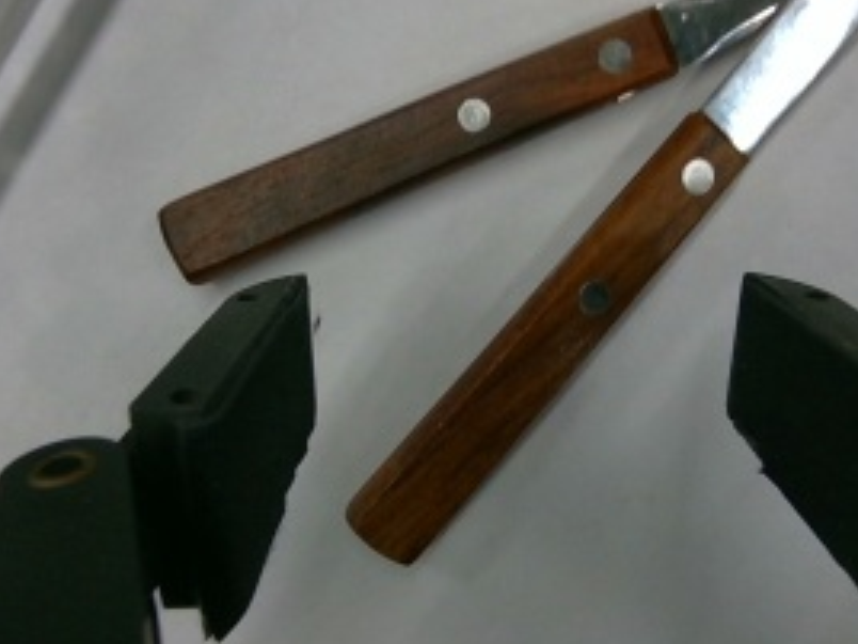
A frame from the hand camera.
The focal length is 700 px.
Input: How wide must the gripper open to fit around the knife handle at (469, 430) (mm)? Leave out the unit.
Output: 15
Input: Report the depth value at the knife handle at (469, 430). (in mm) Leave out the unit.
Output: 127
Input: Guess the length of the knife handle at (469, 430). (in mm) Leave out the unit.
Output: 97
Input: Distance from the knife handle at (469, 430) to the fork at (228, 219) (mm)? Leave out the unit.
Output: 59
